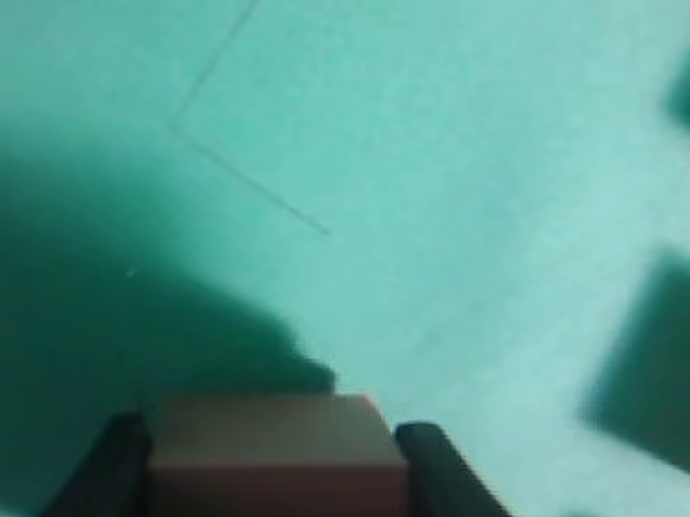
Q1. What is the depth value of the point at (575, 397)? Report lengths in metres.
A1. 0.149m.

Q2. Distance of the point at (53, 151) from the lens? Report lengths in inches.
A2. 5.0in.

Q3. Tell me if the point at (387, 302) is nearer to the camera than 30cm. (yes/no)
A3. Yes.

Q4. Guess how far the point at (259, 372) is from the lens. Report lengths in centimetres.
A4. 13.9cm.

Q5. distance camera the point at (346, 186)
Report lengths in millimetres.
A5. 136mm.

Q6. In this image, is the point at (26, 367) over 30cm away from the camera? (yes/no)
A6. No.

